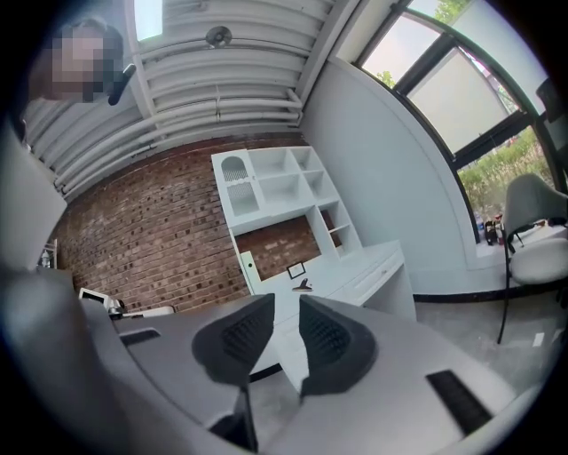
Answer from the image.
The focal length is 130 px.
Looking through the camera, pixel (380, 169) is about 973 millimeters away.
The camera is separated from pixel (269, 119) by 1435 millimeters.
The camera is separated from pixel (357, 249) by 1149 millimeters.
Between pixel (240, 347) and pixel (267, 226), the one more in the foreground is pixel (240, 347).
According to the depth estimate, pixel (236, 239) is 1132 millimeters from the camera.
